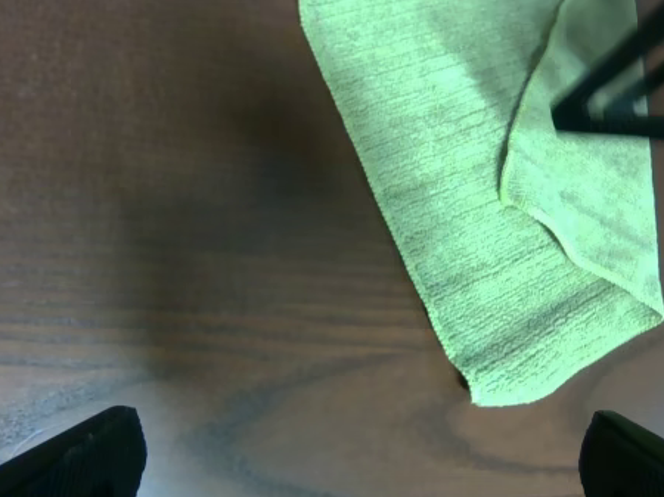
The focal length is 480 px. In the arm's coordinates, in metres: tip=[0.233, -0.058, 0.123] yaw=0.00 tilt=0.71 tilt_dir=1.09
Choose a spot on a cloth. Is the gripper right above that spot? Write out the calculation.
Cloth: pixel (517, 202)
Spot straight below the gripper: (247, 380)
Gap right in the picture ≈ 0.153 m
Gap up in the picture ≈ 0.100 m
Picture right, in the arm's axes = (cos(yaw), sin(yaw)) = (cos(0.00), sin(0.00)) = (1.000, 0.000)
Picture up, in the arm's axes = (-sin(yaw), cos(yaw)) = (0.000, 1.000)
Move = gap right × picture right + gap up × picture up = 0.153 × (1.000, 0.000) + 0.100 × (0.000, 1.000) = (0.153, 0.100) m
Goal = tip + move = (0.233, -0.058) + (0.153, 0.100) = (0.386, 0.042) m
Length of the move = √(0.153² + 0.100²) = 0.183 m
Lined up (within 0.02 m)? 0.183 ≥ 0.02, so no
